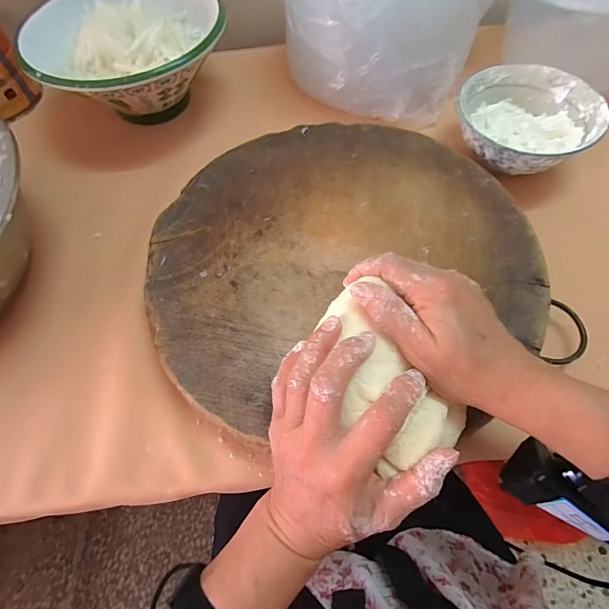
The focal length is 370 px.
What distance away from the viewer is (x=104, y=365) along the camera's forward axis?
1.117 feet

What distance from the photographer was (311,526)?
0.221 m

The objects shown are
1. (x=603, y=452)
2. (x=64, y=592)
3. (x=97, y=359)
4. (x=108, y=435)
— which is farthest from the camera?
(x=64, y=592)

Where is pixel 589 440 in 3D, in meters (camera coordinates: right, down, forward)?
(0.151, 0.072, 0.194)

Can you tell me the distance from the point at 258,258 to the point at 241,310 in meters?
0.054

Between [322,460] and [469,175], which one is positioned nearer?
[322,460]

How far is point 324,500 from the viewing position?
0.689 feet

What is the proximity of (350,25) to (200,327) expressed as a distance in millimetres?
354

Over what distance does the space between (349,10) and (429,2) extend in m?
0.081

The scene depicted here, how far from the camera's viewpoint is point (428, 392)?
228mm

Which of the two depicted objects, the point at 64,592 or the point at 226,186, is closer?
the point at 226,186

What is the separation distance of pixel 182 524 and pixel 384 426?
3.026 feet

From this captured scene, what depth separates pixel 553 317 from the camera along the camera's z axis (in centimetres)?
34.6

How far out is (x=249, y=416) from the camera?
0.923ft

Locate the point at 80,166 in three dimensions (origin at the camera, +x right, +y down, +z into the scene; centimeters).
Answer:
(-28.3, -17.4, 46.4)

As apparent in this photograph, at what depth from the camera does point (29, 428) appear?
31.6 centimetres

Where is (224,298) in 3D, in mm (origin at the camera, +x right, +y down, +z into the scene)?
(-71, -5, 326)

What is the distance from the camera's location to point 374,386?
0.219m

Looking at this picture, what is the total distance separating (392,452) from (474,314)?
0.096 metres

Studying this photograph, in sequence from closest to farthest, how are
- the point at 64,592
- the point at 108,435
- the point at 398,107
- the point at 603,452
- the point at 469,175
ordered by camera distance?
the point at 603,452 → the point at 108,435 → the point at 469,175 → the point at 398,107 → the point at 64,592

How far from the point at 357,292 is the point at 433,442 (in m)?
0.100

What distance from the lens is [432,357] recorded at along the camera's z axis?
0.212 m

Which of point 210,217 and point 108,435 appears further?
point 210,217
